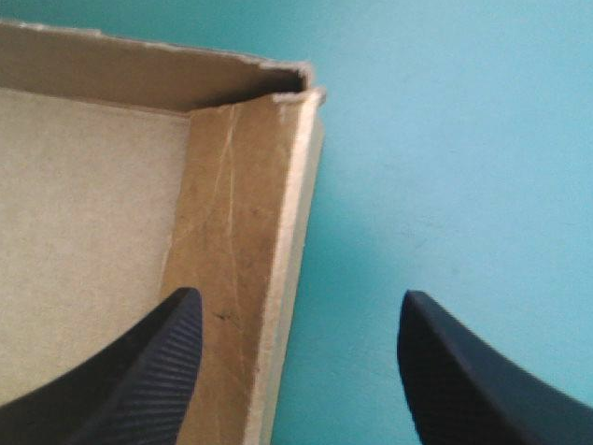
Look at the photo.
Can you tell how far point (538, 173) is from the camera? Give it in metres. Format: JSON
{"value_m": 0.238}

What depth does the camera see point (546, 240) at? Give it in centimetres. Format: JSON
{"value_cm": 24.0}

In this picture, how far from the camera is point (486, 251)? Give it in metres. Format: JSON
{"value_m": 0.243}

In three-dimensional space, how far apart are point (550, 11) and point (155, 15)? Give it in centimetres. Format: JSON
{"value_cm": 20.6}

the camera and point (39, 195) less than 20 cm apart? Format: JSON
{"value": false}

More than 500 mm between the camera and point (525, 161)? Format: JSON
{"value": false}

